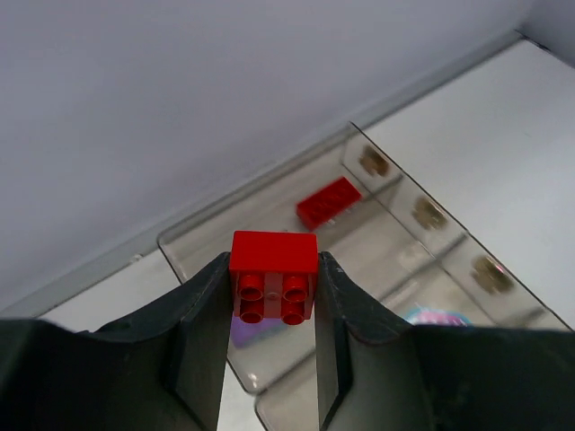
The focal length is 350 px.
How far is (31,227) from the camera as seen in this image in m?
0.298

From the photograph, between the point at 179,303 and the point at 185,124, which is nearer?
the point at 179,303

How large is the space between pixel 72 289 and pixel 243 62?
0.903 feet

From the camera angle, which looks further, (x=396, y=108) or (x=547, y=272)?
(x=396, y=108)

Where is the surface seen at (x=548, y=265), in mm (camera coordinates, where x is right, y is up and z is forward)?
(271, -45, 355)

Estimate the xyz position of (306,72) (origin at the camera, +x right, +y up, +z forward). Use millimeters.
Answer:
(23, 152, 356)

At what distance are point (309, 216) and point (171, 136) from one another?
15.2 cm

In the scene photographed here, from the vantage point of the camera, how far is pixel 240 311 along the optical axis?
0.136 meters

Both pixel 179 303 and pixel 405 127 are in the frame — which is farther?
pixel 405 127

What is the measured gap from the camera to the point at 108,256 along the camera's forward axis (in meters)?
0.367

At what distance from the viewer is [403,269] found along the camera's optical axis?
1.153ft

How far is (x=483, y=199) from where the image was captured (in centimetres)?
39.3

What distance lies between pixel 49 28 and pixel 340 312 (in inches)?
9.09

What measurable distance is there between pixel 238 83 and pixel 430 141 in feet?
0.836

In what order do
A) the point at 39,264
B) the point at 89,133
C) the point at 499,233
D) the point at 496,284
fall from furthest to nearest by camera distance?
the point at 499,233, the point at 39,264, the point at 496,284, the point at 89,133

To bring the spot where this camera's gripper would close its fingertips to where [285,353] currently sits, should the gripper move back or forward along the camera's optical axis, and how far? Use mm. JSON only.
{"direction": "forward", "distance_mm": 164}

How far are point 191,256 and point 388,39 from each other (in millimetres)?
324

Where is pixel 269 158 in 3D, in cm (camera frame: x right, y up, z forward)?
(-1.8, 7.5, 41.7)

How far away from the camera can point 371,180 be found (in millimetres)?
381

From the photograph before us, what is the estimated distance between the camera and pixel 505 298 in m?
0.304

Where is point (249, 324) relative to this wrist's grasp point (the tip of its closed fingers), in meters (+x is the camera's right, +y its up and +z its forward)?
(-0.023, -0.068, 0.139)

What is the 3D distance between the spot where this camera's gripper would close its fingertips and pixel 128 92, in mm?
191

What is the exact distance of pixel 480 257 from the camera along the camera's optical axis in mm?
307

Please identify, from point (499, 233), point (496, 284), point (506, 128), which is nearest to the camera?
point (496, 284)

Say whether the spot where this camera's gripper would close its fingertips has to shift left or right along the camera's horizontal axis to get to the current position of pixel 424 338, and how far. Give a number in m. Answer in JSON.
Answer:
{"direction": "right", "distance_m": 0.021}

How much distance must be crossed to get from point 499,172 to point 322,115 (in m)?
0.220

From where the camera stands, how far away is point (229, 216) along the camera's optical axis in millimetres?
381
